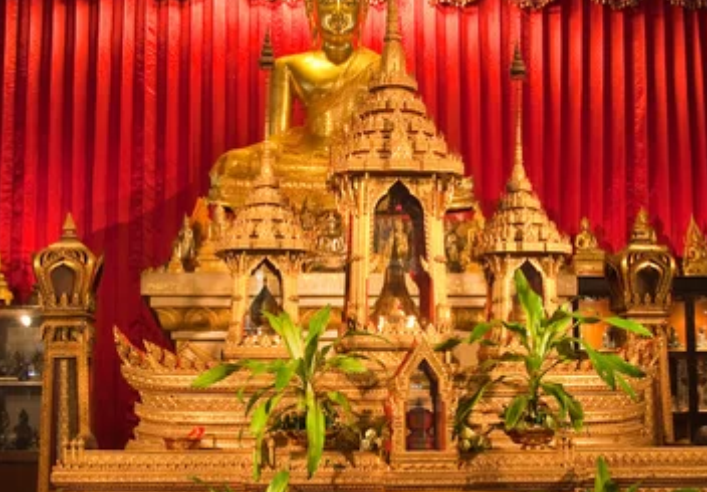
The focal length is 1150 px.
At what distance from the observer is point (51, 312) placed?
583 cm

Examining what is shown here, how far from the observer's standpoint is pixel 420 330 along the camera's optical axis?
197 inches

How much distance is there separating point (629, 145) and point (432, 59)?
60.9 inches

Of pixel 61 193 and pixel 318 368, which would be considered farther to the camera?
pixel 61 193

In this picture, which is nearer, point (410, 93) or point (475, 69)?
point (410, 93)

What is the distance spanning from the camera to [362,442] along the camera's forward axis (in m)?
4.58

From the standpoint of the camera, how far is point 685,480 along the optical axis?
14.7 ft

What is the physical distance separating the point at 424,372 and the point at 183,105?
166 inches

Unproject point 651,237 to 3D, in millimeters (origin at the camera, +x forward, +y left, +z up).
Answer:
(7235, -1887, 51)

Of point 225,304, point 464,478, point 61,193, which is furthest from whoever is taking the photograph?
point 61,193

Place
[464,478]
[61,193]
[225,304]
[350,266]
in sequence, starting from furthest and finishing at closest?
1. [61,193]
2. [225,304]
3. [350,266]
4. [464,478]

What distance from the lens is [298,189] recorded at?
7.04 metres

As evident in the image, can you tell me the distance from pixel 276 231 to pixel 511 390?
4.24 ft

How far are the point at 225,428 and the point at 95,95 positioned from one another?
3818mm

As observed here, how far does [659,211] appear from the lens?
816 cm

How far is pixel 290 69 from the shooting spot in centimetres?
786

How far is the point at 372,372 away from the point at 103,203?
3581 mm

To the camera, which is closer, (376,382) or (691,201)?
(376,382)

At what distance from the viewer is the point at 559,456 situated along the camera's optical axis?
4.50 m

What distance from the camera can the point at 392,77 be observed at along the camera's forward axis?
524 centimetres

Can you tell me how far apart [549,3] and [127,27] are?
9.88 feet

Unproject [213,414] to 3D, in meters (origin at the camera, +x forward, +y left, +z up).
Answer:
(4.94, 0.60, -0.73)

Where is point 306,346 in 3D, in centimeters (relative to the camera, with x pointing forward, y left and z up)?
(442, 18, -39)
